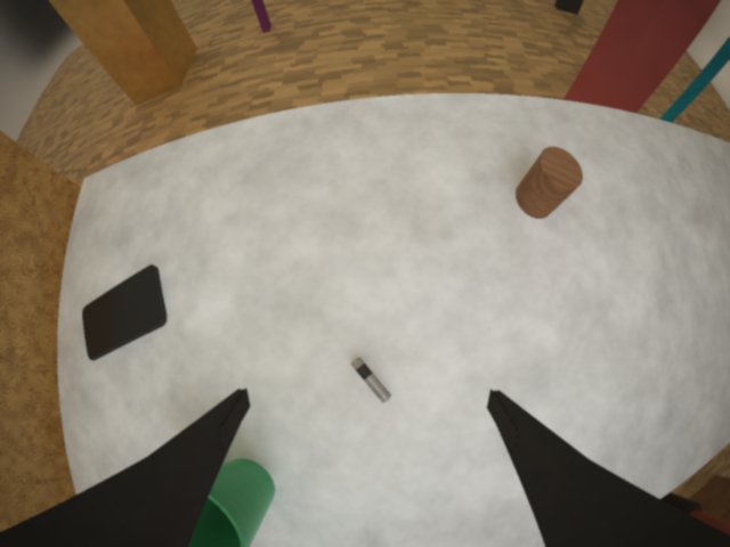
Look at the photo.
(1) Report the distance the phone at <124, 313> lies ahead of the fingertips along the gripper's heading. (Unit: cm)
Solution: Roughly 15.2 cm.
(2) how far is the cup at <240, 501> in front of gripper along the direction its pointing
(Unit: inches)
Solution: 0.8 in ahead.
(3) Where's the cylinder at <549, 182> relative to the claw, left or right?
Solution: Right, no doubt.
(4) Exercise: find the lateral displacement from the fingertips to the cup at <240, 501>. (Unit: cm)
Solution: Best guess: 9.1 cm to the left.
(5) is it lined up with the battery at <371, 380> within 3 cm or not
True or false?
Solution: false
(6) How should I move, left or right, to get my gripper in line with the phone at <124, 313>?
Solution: Looks like left.
